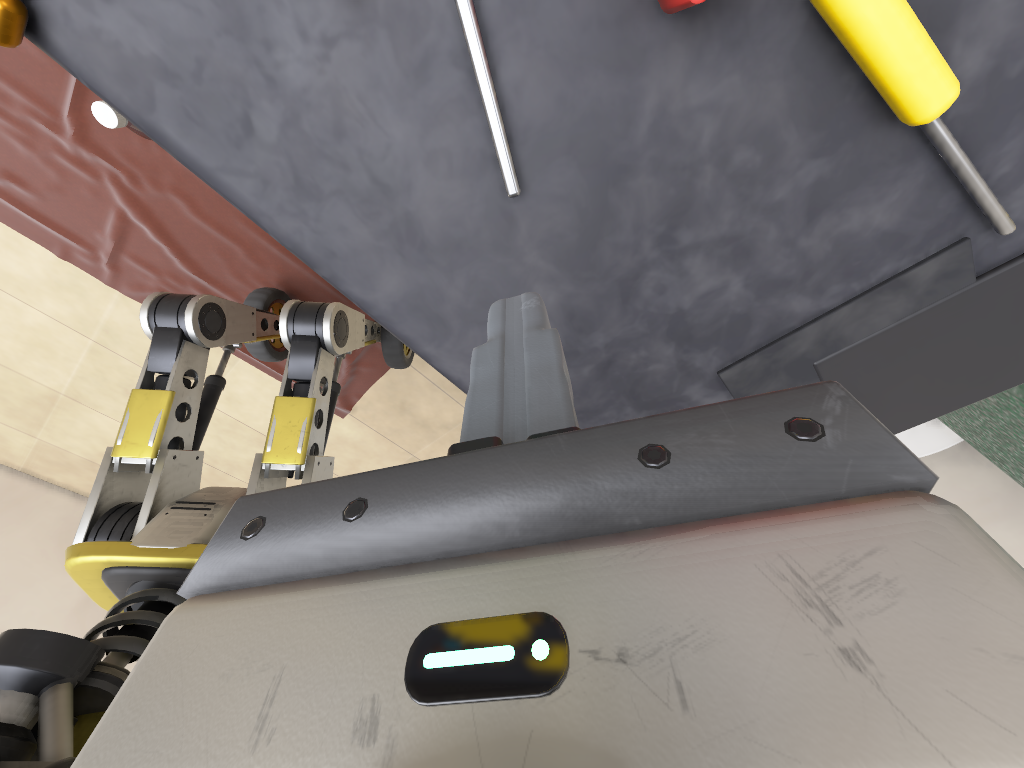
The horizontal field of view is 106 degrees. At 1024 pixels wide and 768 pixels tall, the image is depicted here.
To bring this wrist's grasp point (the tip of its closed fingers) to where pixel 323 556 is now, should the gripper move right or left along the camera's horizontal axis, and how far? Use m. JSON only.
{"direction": "left", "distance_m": 0.033}

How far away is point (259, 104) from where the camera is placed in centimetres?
27.4

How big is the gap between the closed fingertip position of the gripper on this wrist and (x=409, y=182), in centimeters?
22.0

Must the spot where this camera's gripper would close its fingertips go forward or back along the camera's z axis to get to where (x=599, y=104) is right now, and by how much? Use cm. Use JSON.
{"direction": "forward", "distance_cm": 12.4}

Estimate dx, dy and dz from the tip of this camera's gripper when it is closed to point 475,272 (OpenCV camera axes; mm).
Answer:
(-36, -75, 200)

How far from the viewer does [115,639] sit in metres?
0.459

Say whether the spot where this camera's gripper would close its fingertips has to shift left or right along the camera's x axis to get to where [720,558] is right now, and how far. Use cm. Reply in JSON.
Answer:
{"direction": "right", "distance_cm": 2.1}

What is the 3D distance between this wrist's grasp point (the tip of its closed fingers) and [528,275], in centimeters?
21.5

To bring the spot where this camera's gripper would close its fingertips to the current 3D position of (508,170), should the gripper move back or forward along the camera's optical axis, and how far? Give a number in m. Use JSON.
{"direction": "forward", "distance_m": 0.142}

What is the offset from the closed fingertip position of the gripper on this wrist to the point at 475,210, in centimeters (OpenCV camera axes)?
(-3.3, -11.7, 16.8)

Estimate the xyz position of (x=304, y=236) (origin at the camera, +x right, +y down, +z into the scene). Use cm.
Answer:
(-17.7, -12.6, 33.1)

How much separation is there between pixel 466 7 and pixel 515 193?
0.109m

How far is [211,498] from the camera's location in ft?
2.086

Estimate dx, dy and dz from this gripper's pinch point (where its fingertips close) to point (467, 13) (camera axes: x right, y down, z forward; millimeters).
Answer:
(-31, -203, 89)

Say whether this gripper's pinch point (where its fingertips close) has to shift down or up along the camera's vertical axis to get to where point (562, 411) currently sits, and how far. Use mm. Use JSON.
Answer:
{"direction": "down", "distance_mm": 32}

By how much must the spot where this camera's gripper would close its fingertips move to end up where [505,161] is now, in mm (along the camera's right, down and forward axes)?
(-8, -140, 139)

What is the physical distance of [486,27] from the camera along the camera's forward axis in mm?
249

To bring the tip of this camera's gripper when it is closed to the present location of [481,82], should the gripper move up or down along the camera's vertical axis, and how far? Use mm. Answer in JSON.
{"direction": "up", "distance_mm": 177}
